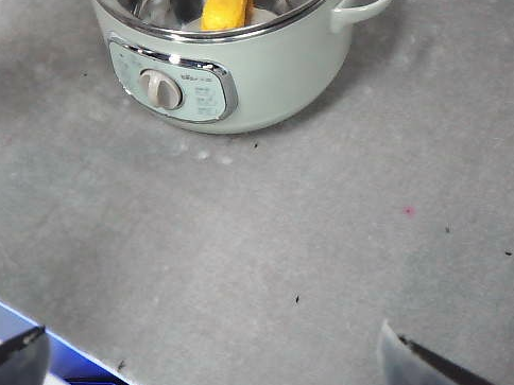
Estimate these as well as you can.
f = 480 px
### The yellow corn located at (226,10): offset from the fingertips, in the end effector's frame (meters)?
0.003m to the right; 0.115m up; 0.368m forward

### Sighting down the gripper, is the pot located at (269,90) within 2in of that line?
no

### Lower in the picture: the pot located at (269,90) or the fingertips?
the fingertips

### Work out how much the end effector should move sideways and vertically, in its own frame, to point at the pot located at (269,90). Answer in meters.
0.040m to the right; 0.048m up

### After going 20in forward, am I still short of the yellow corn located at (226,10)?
no

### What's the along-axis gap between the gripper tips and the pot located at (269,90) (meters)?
0.321m

